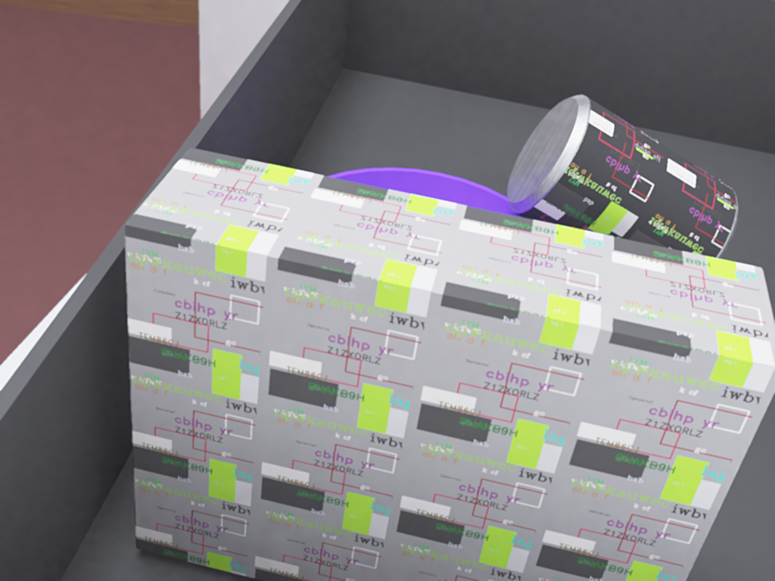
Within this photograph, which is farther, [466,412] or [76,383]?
[76,383]

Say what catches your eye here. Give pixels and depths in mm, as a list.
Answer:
- can [619, 183]: 512 mm

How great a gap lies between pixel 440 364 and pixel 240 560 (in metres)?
0.143

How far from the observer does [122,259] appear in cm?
39.9

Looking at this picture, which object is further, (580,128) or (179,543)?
(580,128)

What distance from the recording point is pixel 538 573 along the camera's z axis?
0.379 m

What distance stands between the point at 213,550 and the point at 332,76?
1.437 feet

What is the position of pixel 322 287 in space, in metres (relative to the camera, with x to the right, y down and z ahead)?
(-0.021, -0.001, 0.324)

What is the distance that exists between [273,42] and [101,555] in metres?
0.297

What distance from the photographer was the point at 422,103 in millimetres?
758

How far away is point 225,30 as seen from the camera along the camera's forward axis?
5.616 ft

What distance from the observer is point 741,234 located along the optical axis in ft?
2.186

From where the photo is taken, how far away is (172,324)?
0.346 metres

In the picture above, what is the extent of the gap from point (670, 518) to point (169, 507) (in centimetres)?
19.8

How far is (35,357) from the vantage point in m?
0.346

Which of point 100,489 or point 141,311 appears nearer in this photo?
point 141,311

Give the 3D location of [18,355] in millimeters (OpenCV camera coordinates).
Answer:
(-194, 34, 512)

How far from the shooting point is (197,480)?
1.273ft
